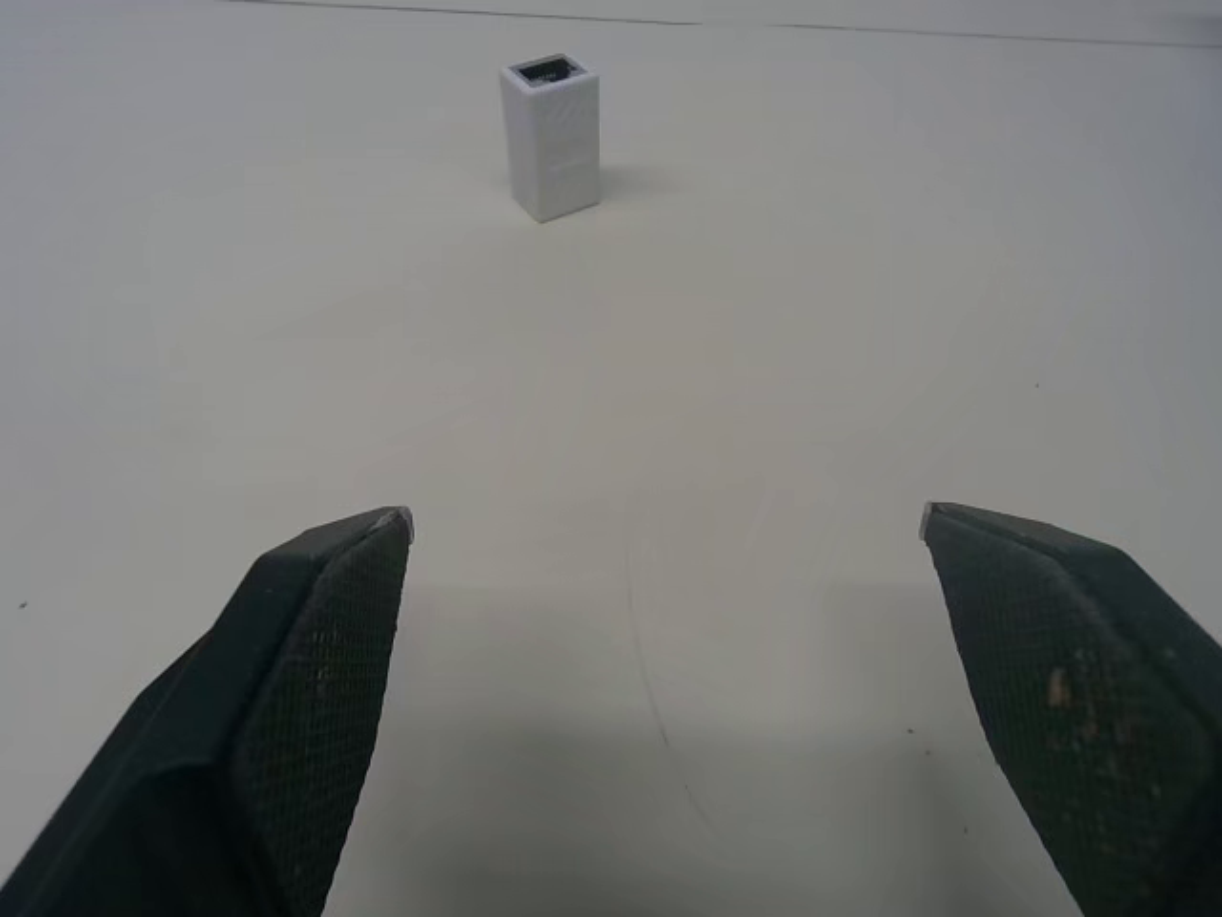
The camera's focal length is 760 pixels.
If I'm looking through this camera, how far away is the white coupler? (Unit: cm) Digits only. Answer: 18.8
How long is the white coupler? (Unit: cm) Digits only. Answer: 4.0
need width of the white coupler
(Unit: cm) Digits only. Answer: 2.4
